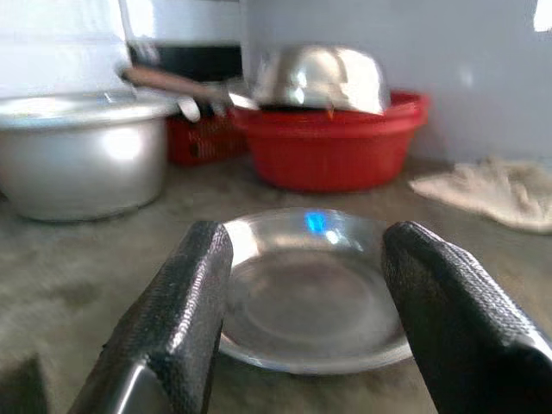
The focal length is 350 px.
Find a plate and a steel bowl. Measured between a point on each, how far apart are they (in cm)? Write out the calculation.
Plate: at (311, 310), depth ≈ 24.3 cm
Steel bowl: at (313, 77), depth ≈ 43.8 cm
Gap across the image ≈ 23.4 cm
Depth gap = 43.8 − 24.3 = 19.5 cm
Total distance = √(gap across the image² + depth gap²) = √(23.4² + 19.5²) = 30.5 cm
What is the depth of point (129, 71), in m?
0.29
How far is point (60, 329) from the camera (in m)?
0.24
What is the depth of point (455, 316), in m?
0.07
